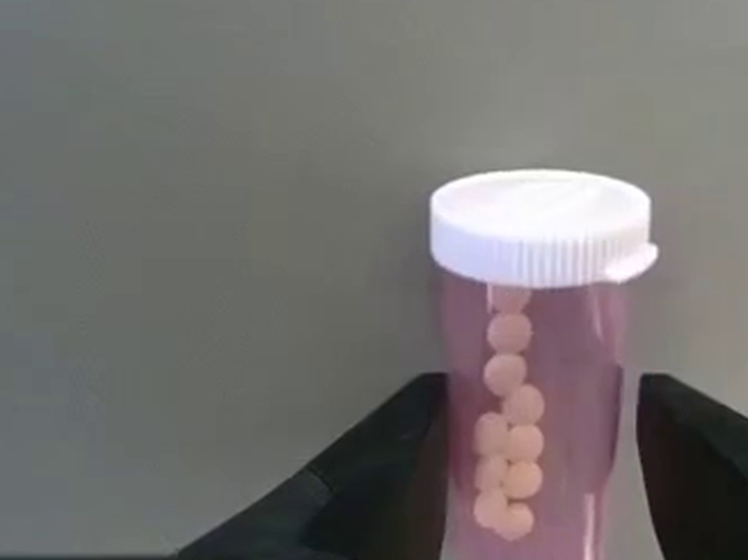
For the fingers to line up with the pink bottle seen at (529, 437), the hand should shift 0.3cm left.
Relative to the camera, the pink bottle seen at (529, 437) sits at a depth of 9.8cm.
